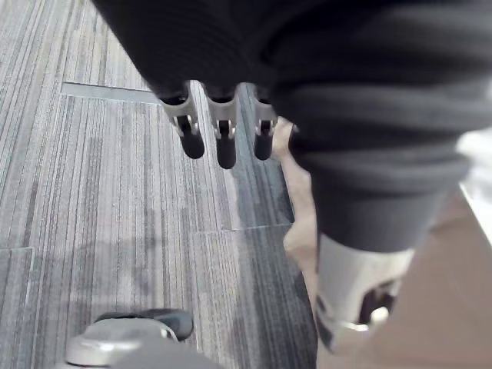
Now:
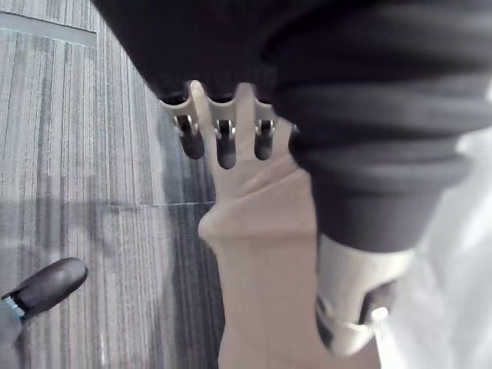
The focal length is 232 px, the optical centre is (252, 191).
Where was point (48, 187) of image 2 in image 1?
[152, 219]
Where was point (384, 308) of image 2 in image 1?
on the gripper
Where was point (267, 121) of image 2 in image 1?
on the gripper
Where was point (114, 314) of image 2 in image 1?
[207, 332]
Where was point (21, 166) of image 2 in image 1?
[133, 203]
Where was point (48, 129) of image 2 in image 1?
[150, 173]
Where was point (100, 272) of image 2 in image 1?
[194, 291]
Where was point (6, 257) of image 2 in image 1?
[124, 278]
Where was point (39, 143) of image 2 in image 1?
[144, 184]
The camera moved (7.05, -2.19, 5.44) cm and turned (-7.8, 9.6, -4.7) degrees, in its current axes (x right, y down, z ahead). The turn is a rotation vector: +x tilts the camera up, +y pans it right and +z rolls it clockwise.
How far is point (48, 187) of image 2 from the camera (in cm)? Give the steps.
Same point in image 1: (152, 219)
Lens distortion: small
Corrected for the turn = (152, 219) rotated by (7.8, -9.6, 4.7) degrees = (102, 178)
Shift in x = 102 - 48 = 54 px
Pixels from centre = 102 - 252 = -150 px
Depth = (focal length × move right - pixels from centre × move ahead) / shift = (232 × 7.05 - (-150) × 5.44) / 54 = (1635.6 - (-816)) / 54 = 2451.6 / 54 = 45.4 cm
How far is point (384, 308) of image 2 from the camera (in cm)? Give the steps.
Same point in image 1: it moves with the camera, so can't triangulate
Depth by eye ≈ 7.6 cm
